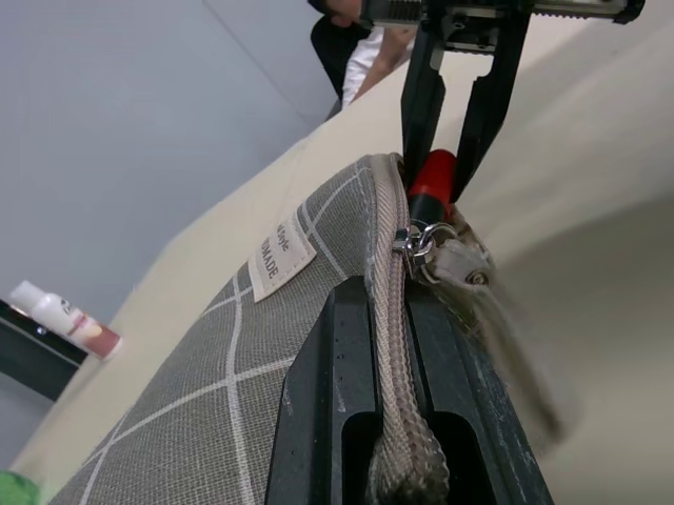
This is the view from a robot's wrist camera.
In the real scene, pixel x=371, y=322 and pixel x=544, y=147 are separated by 216 mm, point to point.
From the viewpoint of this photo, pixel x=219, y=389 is 111 mm away.
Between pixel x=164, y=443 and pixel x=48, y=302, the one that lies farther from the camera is pixel x=48, y=302.
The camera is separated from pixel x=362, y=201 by 107 mm.
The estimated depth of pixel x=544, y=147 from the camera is 238 mm.
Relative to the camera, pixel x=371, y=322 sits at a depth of 72 mm.
